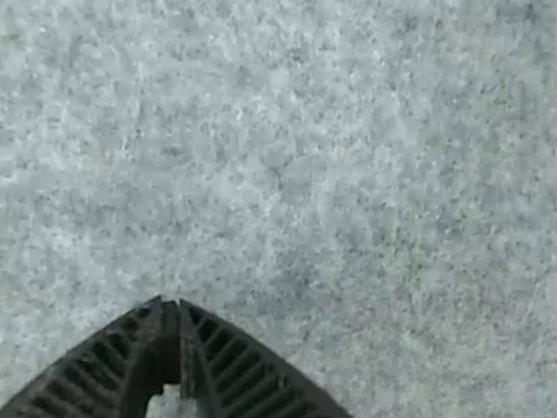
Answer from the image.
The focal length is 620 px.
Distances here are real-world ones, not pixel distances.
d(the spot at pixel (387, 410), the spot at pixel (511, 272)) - 4.4cm.
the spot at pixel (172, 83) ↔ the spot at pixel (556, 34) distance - 9.4cm.
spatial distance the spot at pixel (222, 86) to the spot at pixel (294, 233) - 3.8cm.
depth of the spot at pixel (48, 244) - 13.4cm.
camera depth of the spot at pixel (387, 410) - 14.5cm.
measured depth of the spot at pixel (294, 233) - 14.4cm.
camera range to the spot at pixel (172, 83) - 14.2cm.
